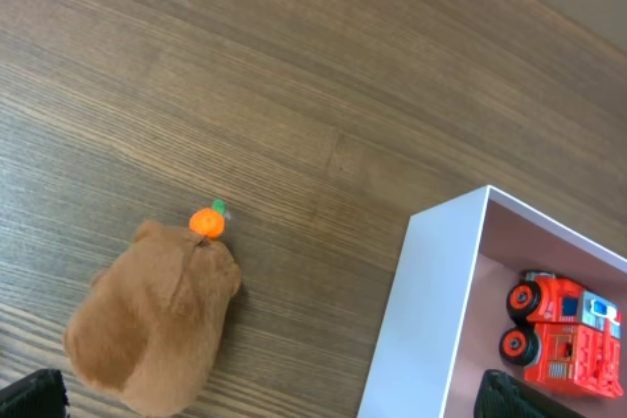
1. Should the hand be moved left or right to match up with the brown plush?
Left.
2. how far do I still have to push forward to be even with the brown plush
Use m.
Approx. 0.105 m.
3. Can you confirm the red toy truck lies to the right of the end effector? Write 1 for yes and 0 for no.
1
